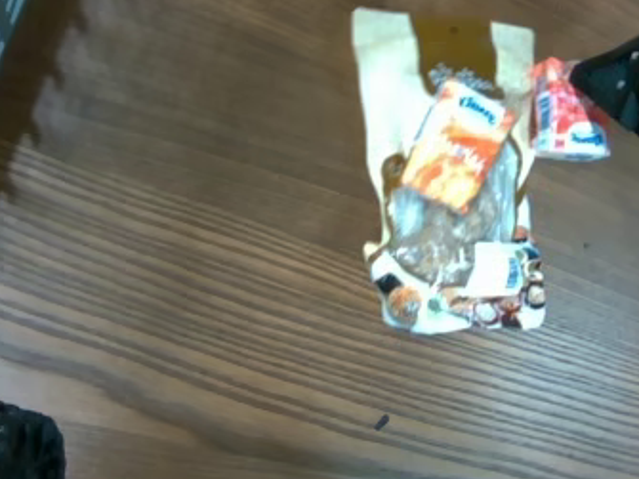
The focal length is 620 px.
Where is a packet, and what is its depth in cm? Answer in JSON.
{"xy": [453, 258], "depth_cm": 43.2}
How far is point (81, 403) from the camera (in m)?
0.38
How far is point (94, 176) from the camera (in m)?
0.38
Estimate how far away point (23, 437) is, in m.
0.09
